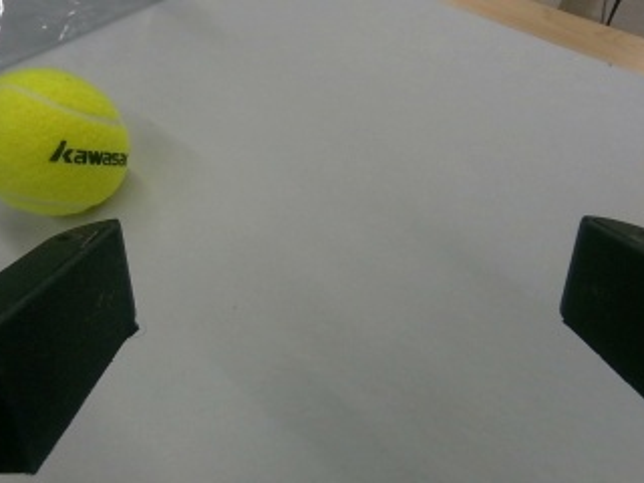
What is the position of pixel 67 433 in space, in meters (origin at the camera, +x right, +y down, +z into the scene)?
(-0.096, 0.072, 0.162)

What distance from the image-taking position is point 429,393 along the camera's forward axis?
174mm

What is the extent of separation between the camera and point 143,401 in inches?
6.67

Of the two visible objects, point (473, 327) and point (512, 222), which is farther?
point (512, 222)

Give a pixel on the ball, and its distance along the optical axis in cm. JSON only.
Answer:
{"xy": [45, 141], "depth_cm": 17.8}

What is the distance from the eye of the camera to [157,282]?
7.90 inches

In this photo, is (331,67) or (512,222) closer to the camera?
(512,222)

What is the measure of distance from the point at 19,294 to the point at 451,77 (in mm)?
297

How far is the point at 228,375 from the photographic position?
6.96 inches

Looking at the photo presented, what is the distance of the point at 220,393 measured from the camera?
172mm

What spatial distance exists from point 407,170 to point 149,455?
185 mm

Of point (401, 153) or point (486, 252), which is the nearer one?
point (486, 252)

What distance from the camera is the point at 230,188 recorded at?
23.6 cm

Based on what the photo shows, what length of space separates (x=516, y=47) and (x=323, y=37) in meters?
0.143

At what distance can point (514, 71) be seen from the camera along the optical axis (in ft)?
1.002

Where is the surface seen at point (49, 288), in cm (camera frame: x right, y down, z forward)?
(-4.1, 0.7, 6.5)

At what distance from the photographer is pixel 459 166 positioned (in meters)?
0.250

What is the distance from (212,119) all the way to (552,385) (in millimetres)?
228
